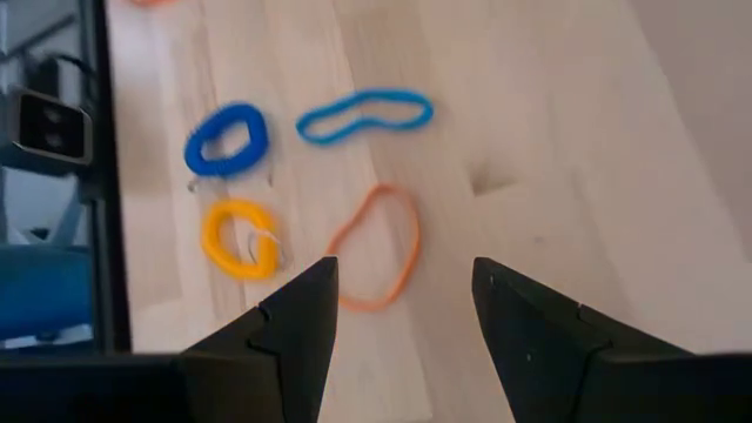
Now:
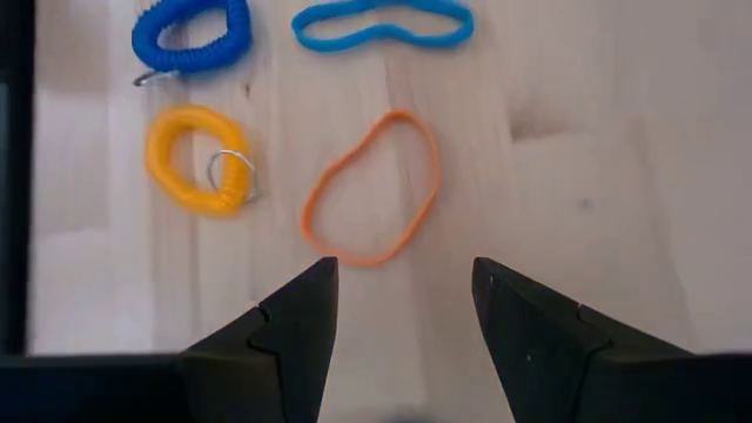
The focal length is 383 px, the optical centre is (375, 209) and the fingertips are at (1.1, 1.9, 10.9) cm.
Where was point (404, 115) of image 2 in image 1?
[388, 188]
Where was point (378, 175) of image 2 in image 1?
[374, 238]
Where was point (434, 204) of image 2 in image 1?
[420, 255]
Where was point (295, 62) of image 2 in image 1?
[302, 155]
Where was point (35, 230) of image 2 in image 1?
[131, 306]
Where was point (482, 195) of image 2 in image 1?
[456, 243]
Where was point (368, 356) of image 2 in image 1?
[380, 382]
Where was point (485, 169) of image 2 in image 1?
[456, 222]
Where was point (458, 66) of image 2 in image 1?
[426, 141]
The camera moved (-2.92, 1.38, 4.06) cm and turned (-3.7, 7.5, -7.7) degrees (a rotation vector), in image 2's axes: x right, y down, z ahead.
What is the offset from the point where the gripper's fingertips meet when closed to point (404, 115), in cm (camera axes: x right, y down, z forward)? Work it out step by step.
Match in image 1: (388, 188)
Lens distortion: small
With the camera's turn undone = (388, 188) rotated by (3.7, -7.5, 7.7) degrees = (342, 162)
Disparity in x = 342 − 404 = -62 px
Pixels from centre = 342 − 375 = -33 px
Depth = (focal length × move right − pixels from centre × move ahead) / disparity = (383 × (-2.92) − (-33) × 4.06) / (-62) = (-1118.36 − (-133.98)) / (-62) = -984.38 / (-62) = 15.9 cm
Right of the camera = (x − centre x) × depth / focal length = (404 − 375) × 15.9 / 383 = 1.2 cm
Down from the camera = (y − centre y) × depth / focal length = (115 − 209) × 15.9 / 383 = -3.9 cm
From the fingertips = (right, down, depth) − fingertips = (1.2, -3.9, 15.9) − (1.1, 1.9, 10.9) = (0.1, -5.8, 5.0) cm
Is that point where the fingertips would close? no
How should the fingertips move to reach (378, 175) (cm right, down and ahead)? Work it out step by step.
Match in image 1: (374, 238)
Lens distortion: small
With the camera's turn undone = (374, 238) rotated by (3.7, -7.5, 7.7) degrees = (322, 210)
Disparity in x = 322 − 378 = -56 px
Pixels from centre = 322 − 375 = -53 px
Depth = (focal length × move right − pixels from centre × move ahead) / disparity = (383 × (-2.92) − (-53) × 4.06) / (-56) = (-1118.36 − (-215.18)) / (-56) = -903.18 / (-56) = 16.1 cm
Right of the camera = (x − centre x) × depth / focal length = (378 − 375) × 16.1 / 383 = 0.1 cm
Down from the camera = (y − centre y) × depth / focal length = (175 − 209) × 16.1 / 383 = -1.4 cm
From the fingertips = (right, down, depth) − fingertips = (0.1, -1.4, 16.1) − (1.1, 1.9, 10.9) = (-1.0, -3.3, 5.2) cm
Is that point where the fingertips would close? no
